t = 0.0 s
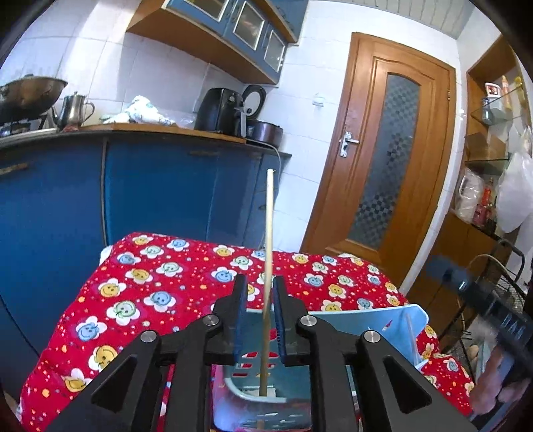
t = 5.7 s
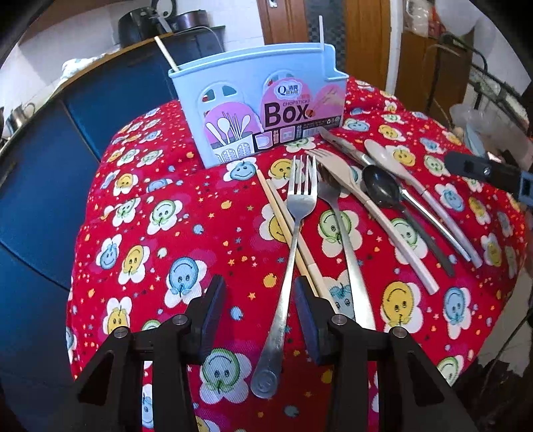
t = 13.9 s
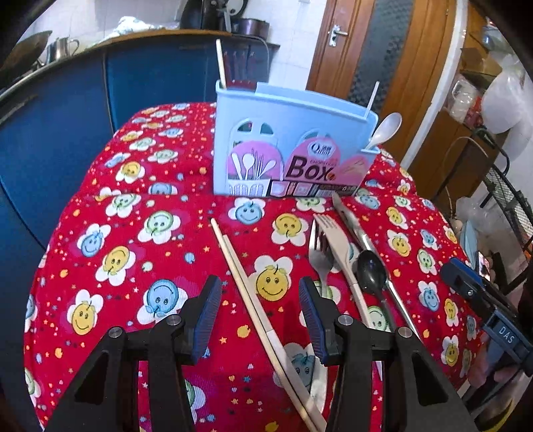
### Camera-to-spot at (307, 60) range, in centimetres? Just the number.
104.4

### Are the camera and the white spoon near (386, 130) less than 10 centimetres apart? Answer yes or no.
no

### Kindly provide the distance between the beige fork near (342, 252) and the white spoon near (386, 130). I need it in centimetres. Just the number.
17.4

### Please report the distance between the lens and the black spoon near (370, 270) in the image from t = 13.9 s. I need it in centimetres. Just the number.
16.0

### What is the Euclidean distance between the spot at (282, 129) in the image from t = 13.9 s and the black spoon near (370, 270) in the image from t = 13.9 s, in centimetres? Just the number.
14.5

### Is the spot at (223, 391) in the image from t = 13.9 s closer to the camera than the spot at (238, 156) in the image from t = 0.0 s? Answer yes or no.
yes

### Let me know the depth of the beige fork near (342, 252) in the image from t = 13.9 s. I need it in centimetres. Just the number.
17.1

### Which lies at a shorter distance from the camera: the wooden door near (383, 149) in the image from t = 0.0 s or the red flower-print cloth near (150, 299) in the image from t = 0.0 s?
red flower-print cloth

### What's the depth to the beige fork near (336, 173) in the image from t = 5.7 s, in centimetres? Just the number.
16.0

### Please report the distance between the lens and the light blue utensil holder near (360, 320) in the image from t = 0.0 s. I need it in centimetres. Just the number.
14.2

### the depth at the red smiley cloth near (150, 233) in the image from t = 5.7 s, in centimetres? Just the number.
16.9

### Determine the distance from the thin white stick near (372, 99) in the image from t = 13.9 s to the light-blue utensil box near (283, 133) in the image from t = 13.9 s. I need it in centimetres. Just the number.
14.9

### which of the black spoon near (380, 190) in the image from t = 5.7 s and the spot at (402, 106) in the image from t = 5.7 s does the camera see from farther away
spot at (402, 106) in the image from t = 5.7 s

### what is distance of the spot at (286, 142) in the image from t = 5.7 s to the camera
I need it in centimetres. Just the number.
21.7

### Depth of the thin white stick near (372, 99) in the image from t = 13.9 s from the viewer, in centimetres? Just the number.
19.6

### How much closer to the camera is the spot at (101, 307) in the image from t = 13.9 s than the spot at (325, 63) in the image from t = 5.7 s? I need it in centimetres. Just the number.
3.7

